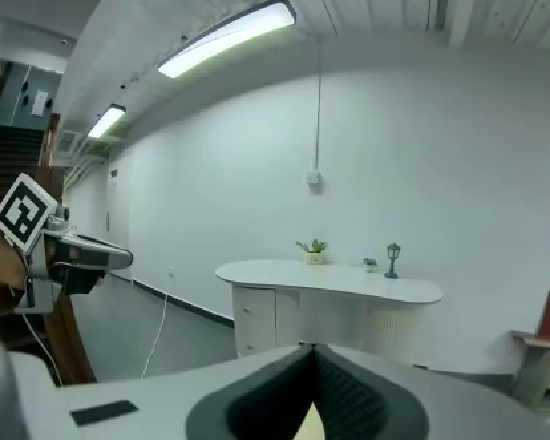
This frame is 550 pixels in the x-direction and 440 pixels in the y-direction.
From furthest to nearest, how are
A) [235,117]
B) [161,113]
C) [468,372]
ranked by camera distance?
[161,113]
[235,117]
[468,372]

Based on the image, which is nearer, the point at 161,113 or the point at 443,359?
the point at 443,359

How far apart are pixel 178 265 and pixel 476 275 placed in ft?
9.205

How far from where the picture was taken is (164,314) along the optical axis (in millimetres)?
2033

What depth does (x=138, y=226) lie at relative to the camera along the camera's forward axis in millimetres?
2835

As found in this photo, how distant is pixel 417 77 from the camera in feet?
3.556

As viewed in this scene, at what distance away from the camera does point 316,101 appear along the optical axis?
1473 millimetres

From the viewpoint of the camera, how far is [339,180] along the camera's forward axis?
1360mm

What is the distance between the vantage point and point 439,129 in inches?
40.04

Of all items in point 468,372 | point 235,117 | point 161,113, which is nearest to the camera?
point 468,372

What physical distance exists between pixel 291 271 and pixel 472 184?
4.219 feet

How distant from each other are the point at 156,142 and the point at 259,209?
2087 millimetres

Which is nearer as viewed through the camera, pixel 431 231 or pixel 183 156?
pixel 431 231

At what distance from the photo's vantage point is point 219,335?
1669mm

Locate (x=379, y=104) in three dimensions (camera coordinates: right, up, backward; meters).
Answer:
(0.703, 0.852, -1.228)

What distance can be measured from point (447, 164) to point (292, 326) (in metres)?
1.414

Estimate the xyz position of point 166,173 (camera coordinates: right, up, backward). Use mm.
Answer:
(-1361, 595, -2453)

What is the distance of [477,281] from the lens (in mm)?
839

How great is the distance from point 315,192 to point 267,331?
990 mm

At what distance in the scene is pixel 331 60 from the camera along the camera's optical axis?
1424mm

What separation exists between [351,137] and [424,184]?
0.600 m

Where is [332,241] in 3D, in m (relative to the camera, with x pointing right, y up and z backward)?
(0.406, -0.147, -1.366)

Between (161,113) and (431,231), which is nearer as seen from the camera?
(431,231)
